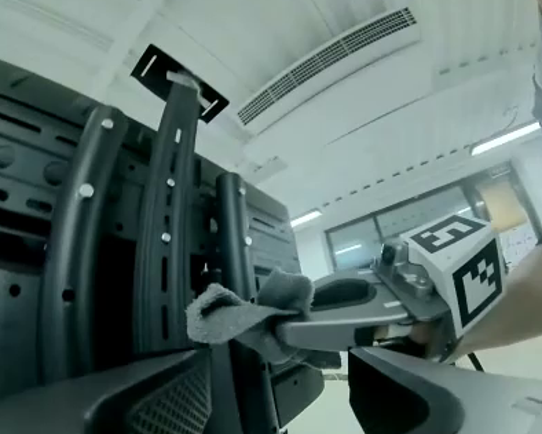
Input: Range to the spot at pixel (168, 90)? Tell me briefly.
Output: 0.507 m or so.
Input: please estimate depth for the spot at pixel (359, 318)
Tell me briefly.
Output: 0.128 m, roughly.
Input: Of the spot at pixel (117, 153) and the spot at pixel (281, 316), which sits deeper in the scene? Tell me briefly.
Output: The spot at pixel (117, 153) is the farther one.
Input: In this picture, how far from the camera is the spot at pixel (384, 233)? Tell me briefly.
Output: Approximately 3.414 m.
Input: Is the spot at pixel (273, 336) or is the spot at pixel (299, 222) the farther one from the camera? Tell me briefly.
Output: the spot at pixel (299, 222)
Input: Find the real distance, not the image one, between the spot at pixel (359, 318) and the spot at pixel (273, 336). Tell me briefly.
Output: About 0.069 m apart.
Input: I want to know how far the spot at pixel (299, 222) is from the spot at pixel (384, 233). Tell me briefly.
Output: roughly 1.639 m
